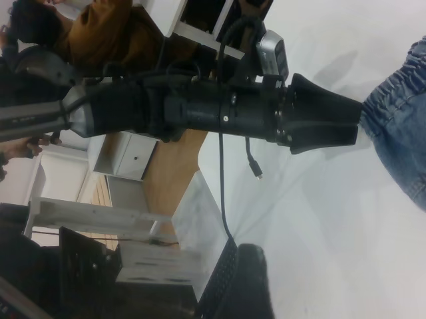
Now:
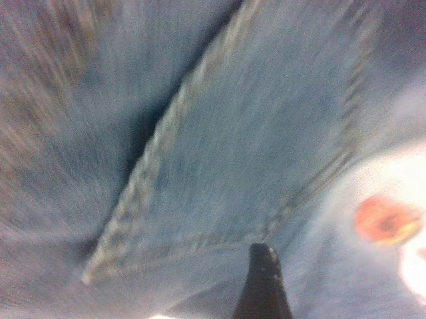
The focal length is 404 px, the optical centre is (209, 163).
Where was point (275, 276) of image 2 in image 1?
on the gripper
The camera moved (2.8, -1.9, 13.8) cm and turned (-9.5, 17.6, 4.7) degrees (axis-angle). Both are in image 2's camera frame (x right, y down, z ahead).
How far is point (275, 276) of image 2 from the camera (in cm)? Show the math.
Match in image 1: it moves with the camera, so can't triangulate
Estimated depth ≈ 10.5 cm
